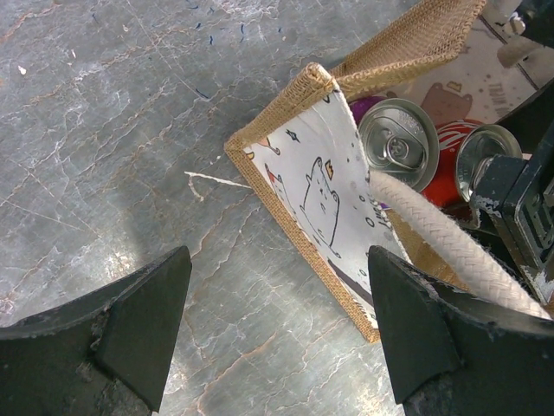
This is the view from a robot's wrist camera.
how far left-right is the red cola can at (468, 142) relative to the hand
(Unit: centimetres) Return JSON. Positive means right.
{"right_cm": 10.9}
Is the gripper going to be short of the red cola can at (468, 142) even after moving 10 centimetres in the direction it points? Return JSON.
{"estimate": false}
